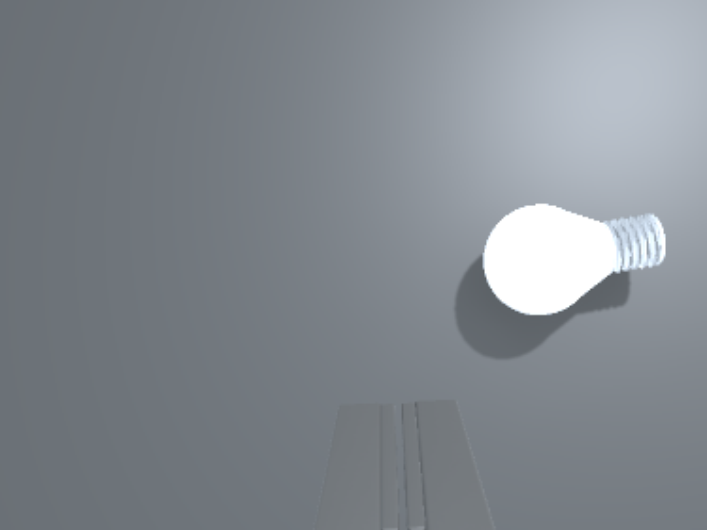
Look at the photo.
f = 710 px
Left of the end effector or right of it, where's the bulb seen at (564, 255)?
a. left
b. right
b.
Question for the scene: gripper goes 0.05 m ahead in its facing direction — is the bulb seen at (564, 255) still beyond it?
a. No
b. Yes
a.
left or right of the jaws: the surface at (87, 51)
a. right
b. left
b.
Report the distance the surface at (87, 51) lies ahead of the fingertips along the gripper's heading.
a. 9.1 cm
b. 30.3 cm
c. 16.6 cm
a.
